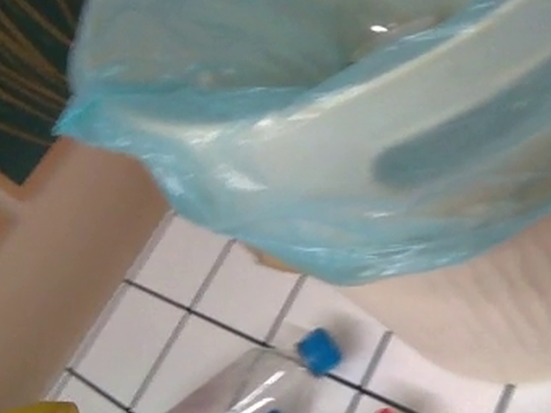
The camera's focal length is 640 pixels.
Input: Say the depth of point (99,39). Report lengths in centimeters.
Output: Estimated at 29 centimeters.
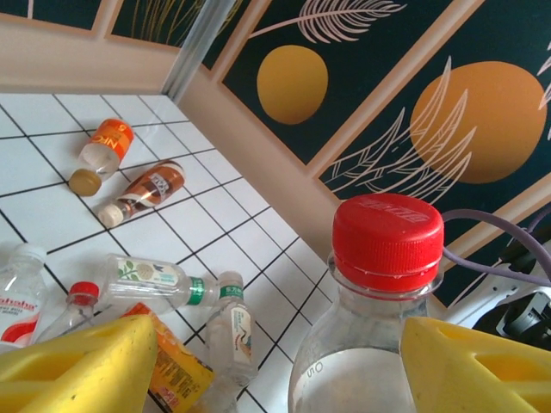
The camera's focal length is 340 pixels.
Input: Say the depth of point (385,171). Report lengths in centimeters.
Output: Estimated at 75 centimeters.
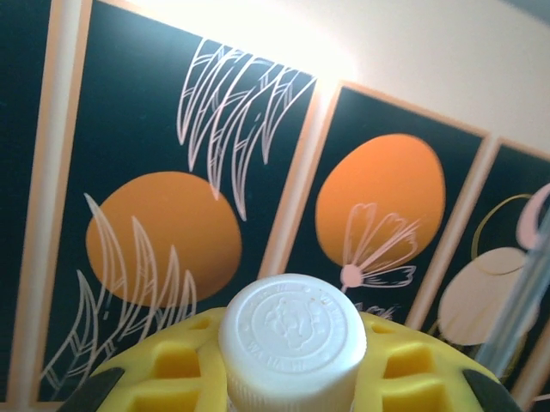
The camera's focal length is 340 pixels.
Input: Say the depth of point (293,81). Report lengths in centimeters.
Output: Estimated at 50 centimeters.
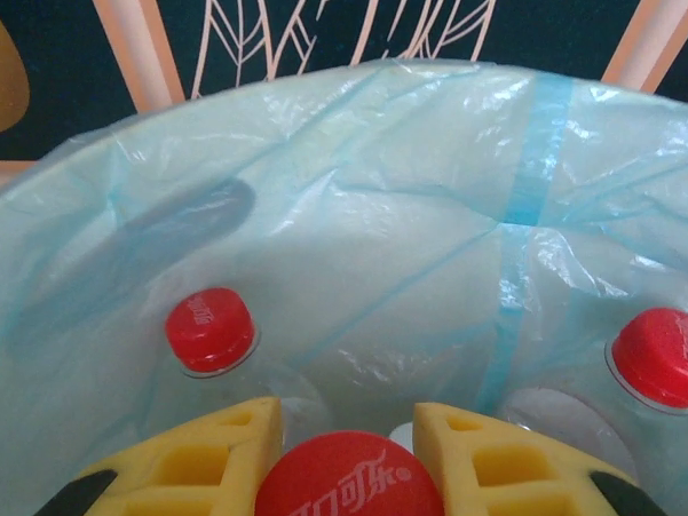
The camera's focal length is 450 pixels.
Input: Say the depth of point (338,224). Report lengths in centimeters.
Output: Estimated at 17 centimeters.
